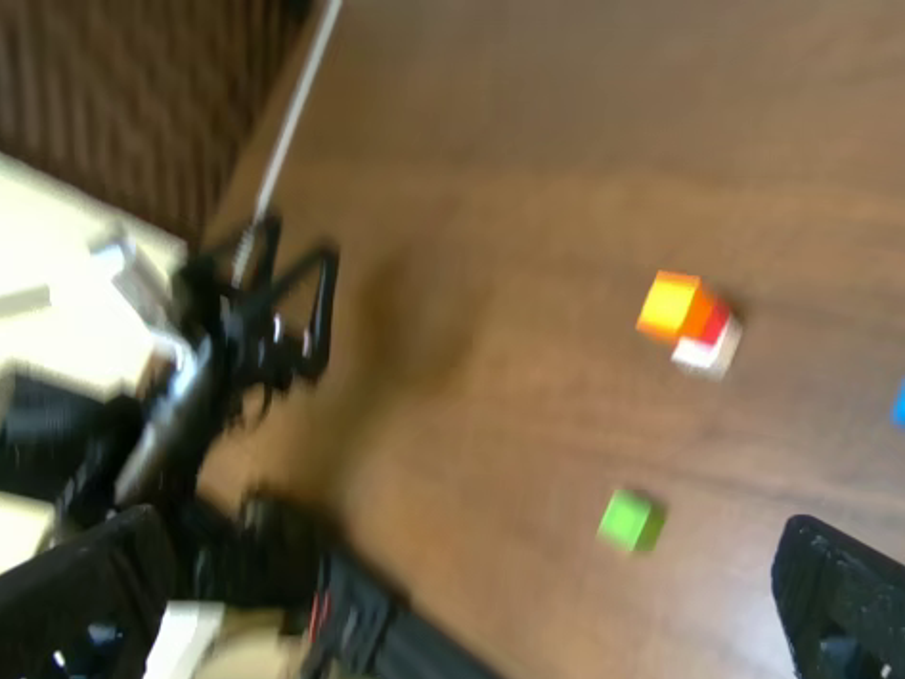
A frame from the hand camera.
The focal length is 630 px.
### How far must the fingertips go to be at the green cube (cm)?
30.0cm.

